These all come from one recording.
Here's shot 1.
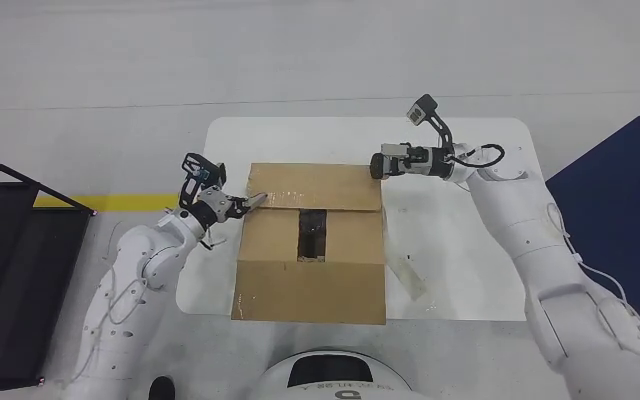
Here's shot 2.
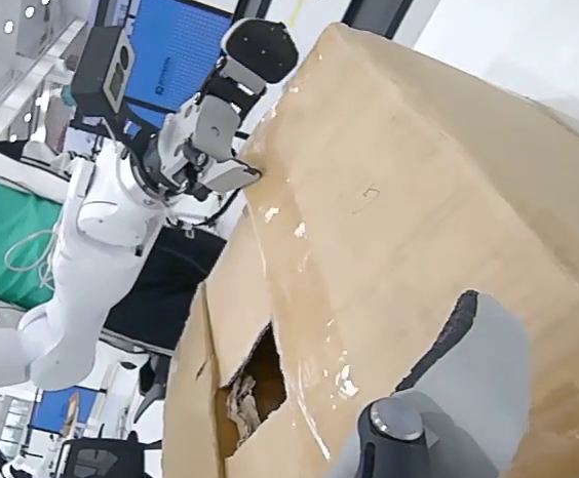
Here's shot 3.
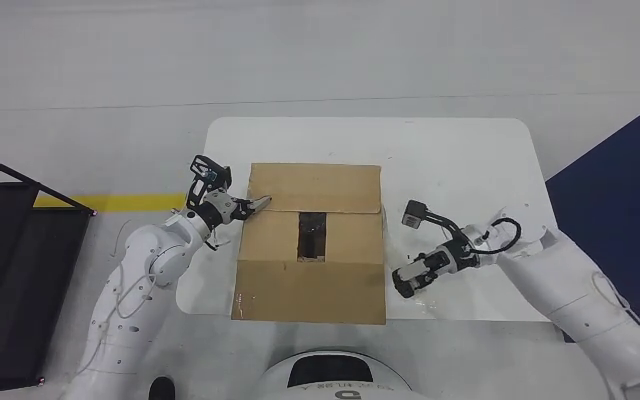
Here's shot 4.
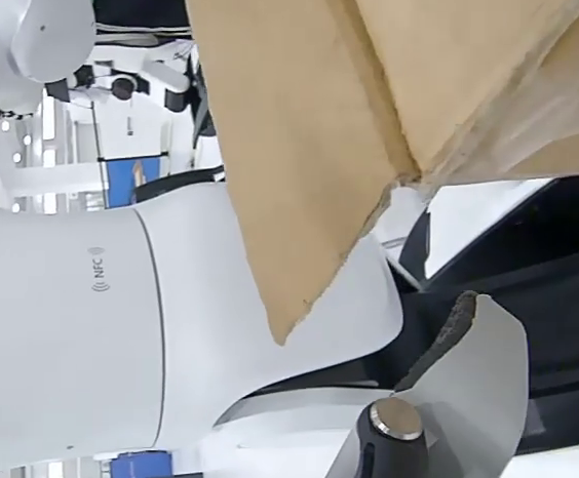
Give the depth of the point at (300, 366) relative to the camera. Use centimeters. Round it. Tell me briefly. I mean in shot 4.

37 centimeters from the camera.

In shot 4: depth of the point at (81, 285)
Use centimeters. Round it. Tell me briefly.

About 34 centimeters.

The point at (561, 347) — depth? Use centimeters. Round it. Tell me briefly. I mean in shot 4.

The camera is 67 centimeters from the point at (561, 347).

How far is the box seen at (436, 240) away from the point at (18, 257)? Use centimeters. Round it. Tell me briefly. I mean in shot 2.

Estimated: 102 centimeters.

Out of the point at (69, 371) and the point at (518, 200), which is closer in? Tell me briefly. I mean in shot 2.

It looks like the point at (518, 200) is nearer.

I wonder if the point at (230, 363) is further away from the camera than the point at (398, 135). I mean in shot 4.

Yes.

